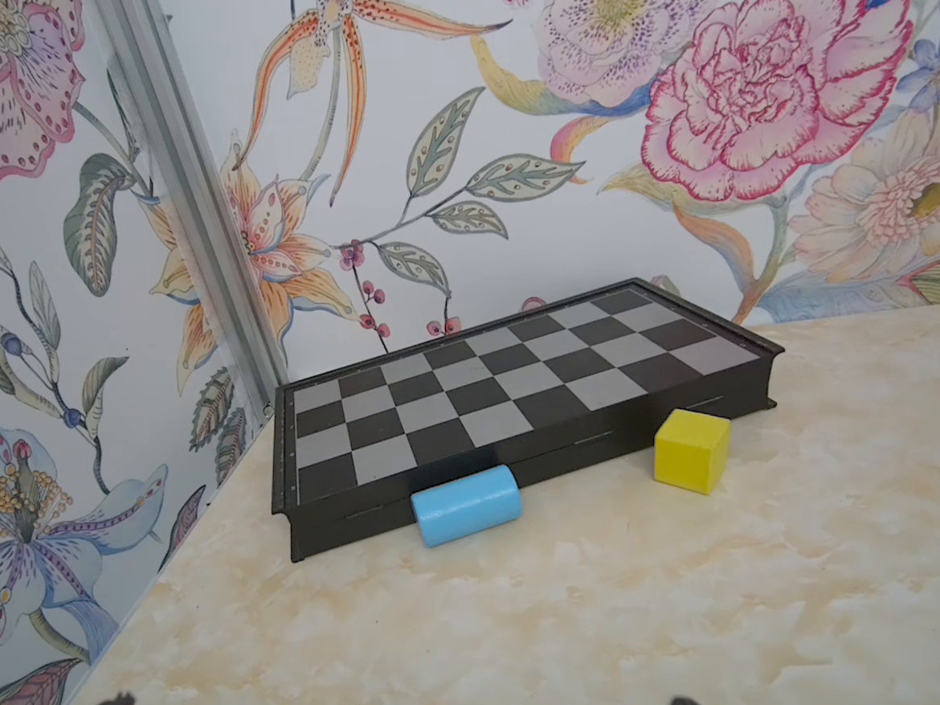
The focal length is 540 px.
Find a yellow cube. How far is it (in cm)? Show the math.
Location: (692, 436)
Opposite edges: (681, 487), (699, 413)
Apparent span = sqrt((699 - 681)**2 + (487 - 413)**2) = 76 px
Physical span ~ 3.9 cm
Depth = focal length * physical span / apparent span = 540 * 3.9 / 76 = 27.7 cm
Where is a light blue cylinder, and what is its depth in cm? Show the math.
Location: (472, 503)
Opposite edges: (418, 522), (518, 488)
Apparent span = sqrt((518 - 418)**2 + (522 - 488)**2) = 106 px
Physical span ~ 5.7 cm
Depth = focal length * physical span / apparent span = 540 * 5.7 / 106 = 29.0 cm
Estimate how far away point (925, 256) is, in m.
0.401
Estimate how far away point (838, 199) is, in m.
0.394
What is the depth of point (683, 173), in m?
0.406
